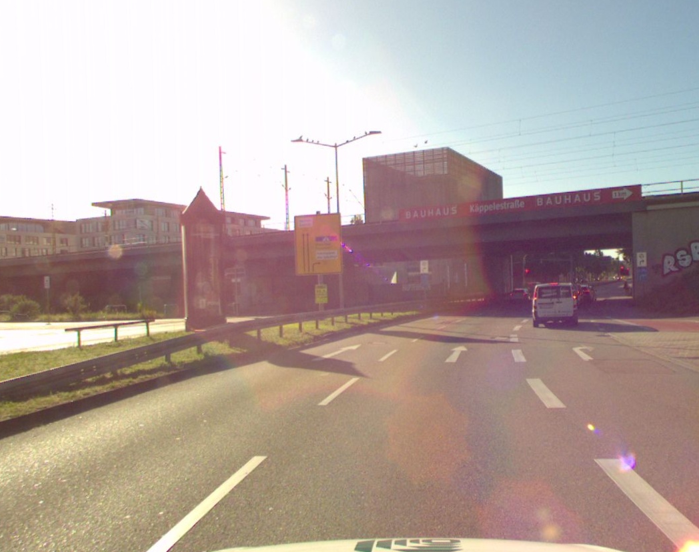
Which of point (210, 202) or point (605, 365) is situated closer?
point (605, 365)

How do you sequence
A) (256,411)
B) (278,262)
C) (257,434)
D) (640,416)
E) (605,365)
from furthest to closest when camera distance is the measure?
(278,262)
(605,365)
(256,411)
(640,416)
(257,434)

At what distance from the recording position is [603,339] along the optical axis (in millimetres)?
21491

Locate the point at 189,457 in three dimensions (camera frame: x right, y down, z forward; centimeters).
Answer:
(-153, 174, 637)

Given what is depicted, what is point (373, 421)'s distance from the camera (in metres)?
8.01

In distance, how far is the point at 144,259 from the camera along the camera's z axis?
231ft

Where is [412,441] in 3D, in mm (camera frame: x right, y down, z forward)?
(691, 1750, 6832)

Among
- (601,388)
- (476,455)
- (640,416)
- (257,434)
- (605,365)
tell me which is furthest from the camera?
(605,365)

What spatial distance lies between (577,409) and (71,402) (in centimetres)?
694

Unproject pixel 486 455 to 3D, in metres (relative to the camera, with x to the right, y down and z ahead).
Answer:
(1.36, 1.74, 6.21)

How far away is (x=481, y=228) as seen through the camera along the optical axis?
159 feet

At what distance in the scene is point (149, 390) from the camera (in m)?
11.0

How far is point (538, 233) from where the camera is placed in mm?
46074

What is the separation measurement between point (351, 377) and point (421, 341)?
31.5 feet

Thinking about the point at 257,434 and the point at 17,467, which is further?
the point at 257,434

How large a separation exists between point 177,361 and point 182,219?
10.4m

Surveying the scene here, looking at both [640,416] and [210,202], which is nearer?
[640,416]

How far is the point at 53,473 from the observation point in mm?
5916

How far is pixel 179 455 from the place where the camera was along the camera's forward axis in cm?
645

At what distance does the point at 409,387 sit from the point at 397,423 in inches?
125

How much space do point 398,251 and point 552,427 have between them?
45332 millimetres

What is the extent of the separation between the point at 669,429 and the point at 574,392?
293 cm

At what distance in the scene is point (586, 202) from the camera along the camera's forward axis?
138 feet
